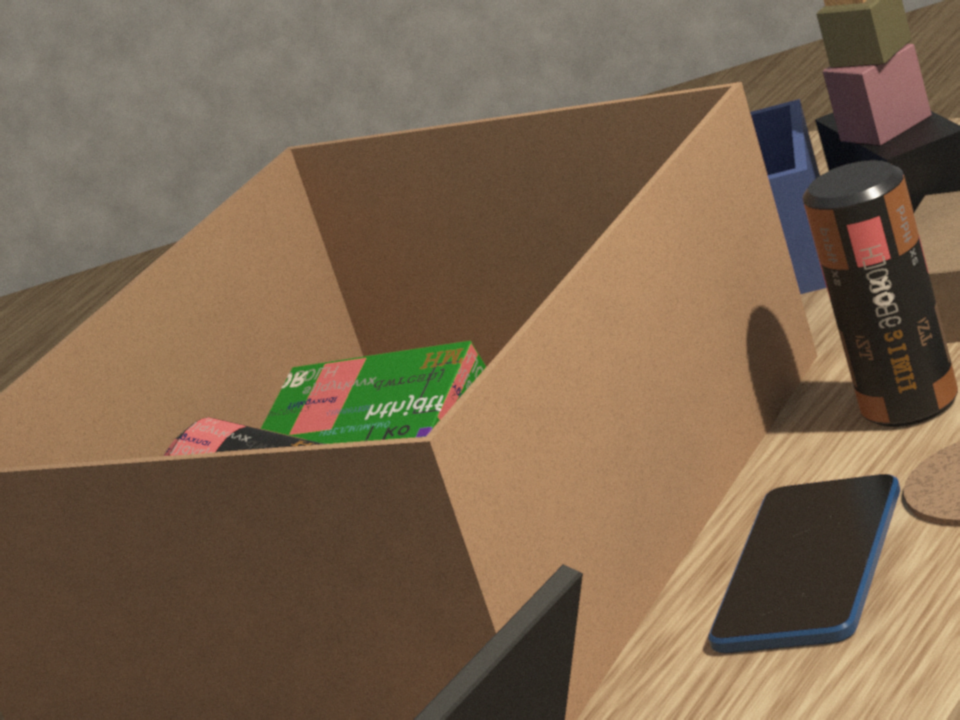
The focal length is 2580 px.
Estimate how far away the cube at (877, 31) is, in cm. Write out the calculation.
True size ≈ 5.2 cm
Opposite edges: (823, 39), (908, 27)
Apparent size = √((908 - 823)² + (39 - 27)²) = 86 px
Depth = focal length · true size / apparent size = 2580 · 5.2 / 86 = 156.0 cm
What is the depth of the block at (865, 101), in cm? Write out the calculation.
True size ≈ 5.5 cm
Opposite edges: (833, 110), (923, 86)
Apparent size = √((923 - 833)² + (110 - 86)²) = 93 px
Depth = focal length · true size / apparent size = 2580 · 5.5 / 93 = 152.6 cm
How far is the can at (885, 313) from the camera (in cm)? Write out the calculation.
True size ≈ 14.0 cm
Opposite edges: (847, 165), (914, 423)
Apparent size = √((914 - 847)² + (423 - 165)²) = 267 px
Depth = focal length · true size / apparent size = 2580 · 14.0 / 267 = 135.3 cm
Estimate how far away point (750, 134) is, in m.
1.416
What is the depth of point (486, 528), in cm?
113.3
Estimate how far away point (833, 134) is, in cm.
159.3
